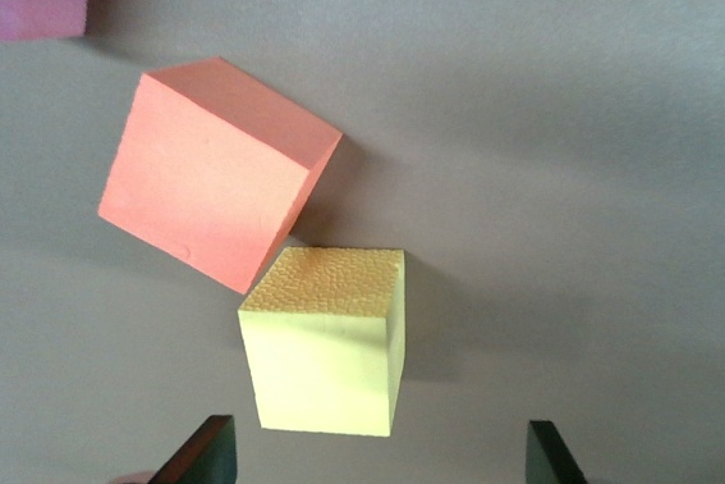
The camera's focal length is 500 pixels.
Question: How far must I translate sideways so my jaws align with the yellow cube seen at 326,359?
Answer: 1.0 inches left

Question: For pointing straight at the yellow cube seen at 326,359, is the needed shift up or down in the camera frame?
Answer: up

Question: Tell me whether the jaws would still fall short of the yellow cube seen at 326,359 once pushed 2.3 inches along their axis. Yes or no?
Answer: no

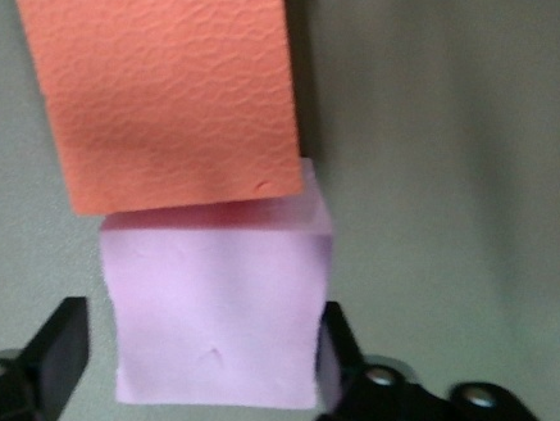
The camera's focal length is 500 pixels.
Question: How far must I translate sideways so my jaws align with the pink matte foam cube seen at 213,312?
Answer: 0.2 inches right

Question: For pointing straight at the pink matte foam cube seen at 213,312, is the needed shift up or down in the camera frame?
Answer: up

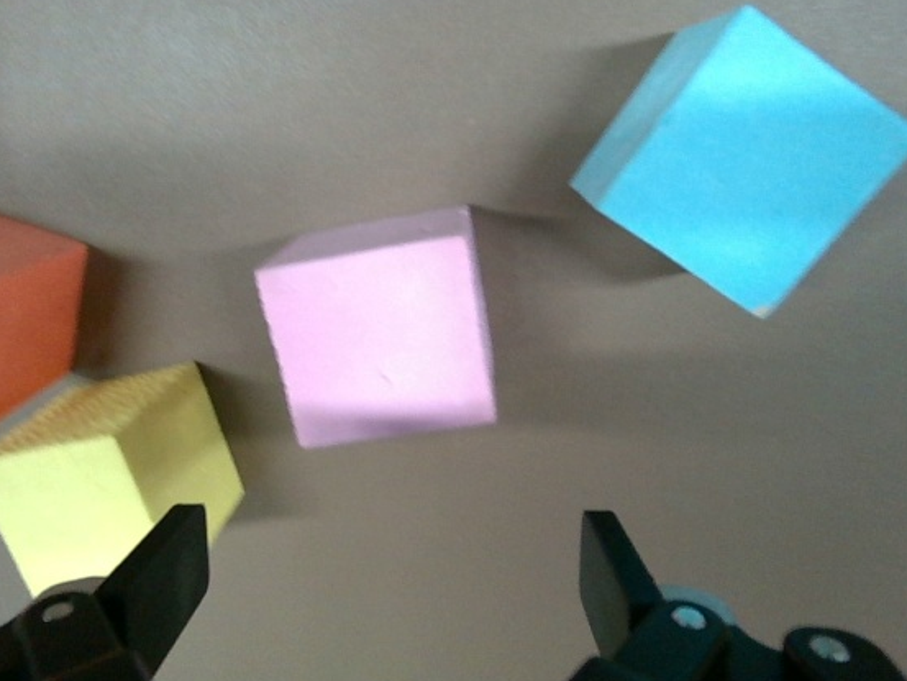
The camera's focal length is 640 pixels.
Question: How far must I translate sideways so my jaws align with the pink block seen at 381,324?
Answer: 0.2 inches left

Question: For pointing straight at the pink block seen at 381,324, is the needed shift up or down in the camera frame?
Answer: up

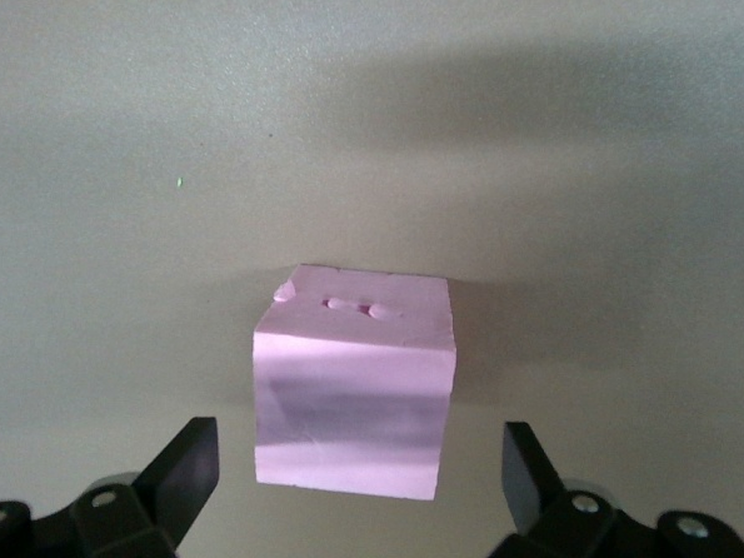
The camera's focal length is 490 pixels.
Question: For pointing straight at the lone pink cube seen at 353,383, is the needed shift up or down in the camera frame?
Answer: up

